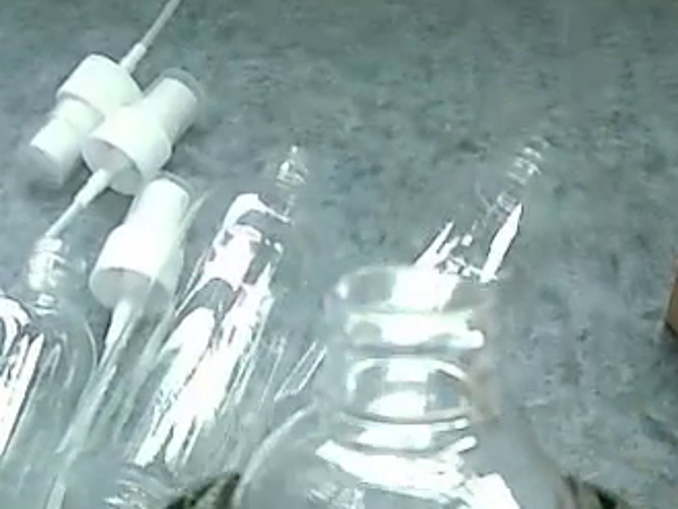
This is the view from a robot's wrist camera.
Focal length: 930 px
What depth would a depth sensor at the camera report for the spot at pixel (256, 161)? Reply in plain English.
Seen from the camera, the spot at pixel (256, 161) lies at a depth of 0.303 meters.
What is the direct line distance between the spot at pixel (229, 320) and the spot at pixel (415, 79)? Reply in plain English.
Between the spot at pixel (229, 320) and the spot at pixel (415, 79), the distance is 0.114 meters.
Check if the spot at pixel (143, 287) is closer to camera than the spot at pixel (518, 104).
Yes.
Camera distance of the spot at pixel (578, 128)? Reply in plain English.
The spot at pixel (578, 128) appears at a camera distance of 0.302 meters.
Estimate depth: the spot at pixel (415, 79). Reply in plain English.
The depth of the spot at pixel (415, 79) is 0.322 meters.
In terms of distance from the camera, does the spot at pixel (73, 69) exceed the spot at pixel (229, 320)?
Yes.
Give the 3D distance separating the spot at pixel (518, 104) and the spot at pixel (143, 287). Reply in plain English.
The direct distance between the spot at pixel (518, 104) and the spot at pixel (143, 287) works out to 0.139 meters.
